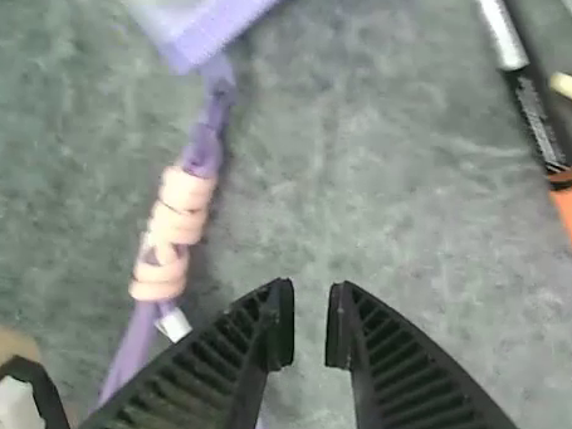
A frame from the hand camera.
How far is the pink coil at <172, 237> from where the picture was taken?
Maybe 7.4 inches.

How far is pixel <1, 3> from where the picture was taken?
Maybe 7.2 inches.

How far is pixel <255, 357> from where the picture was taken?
Maybe 4.4 inches.

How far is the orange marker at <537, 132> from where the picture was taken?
Maybe 6.5 inches.

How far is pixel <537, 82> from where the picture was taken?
Maybe 6.4 inches.

